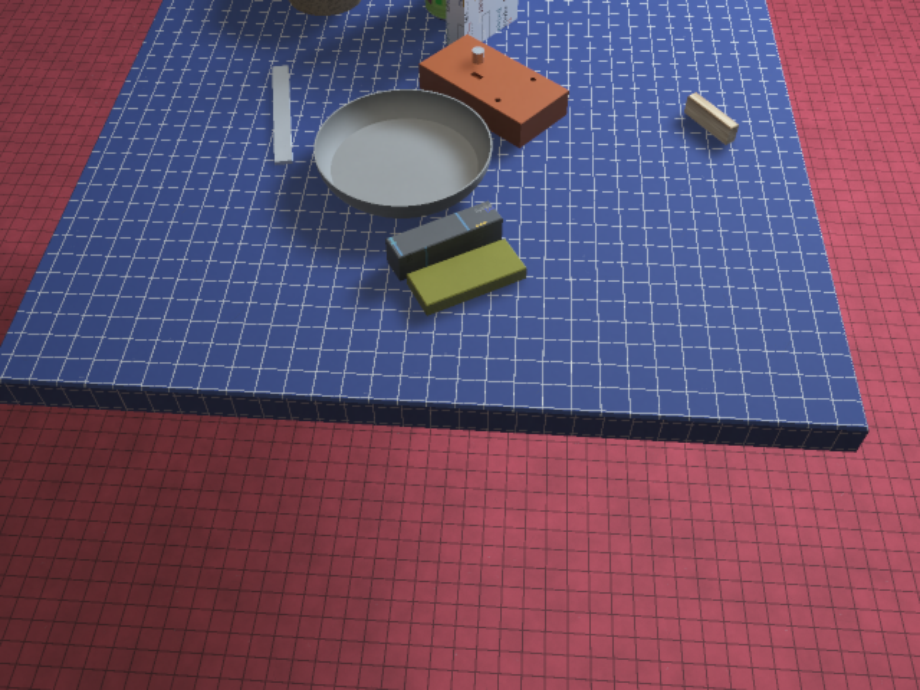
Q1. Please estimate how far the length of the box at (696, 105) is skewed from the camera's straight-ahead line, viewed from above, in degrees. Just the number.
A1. 34

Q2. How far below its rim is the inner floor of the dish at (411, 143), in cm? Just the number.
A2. 2.2

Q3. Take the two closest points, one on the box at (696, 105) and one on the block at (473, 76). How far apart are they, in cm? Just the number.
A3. 10.1

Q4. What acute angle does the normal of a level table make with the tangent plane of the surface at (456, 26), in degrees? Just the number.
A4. 0

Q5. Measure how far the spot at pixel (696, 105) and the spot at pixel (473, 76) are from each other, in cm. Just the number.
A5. 18.9

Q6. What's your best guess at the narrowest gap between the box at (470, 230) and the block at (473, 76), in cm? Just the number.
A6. 9.3

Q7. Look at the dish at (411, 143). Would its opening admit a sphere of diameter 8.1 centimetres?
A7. yep

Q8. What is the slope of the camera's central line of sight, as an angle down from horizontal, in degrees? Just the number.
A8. 52

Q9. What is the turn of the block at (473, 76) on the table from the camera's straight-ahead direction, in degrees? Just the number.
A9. 46

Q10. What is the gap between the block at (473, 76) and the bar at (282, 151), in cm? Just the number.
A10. 11.3

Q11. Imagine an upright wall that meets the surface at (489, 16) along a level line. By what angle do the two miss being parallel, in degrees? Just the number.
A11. 0

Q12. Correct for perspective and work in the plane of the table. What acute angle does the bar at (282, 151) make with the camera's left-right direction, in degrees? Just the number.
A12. 82

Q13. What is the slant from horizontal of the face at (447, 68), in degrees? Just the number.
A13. 0

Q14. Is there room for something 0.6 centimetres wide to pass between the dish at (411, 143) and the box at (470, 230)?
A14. yep

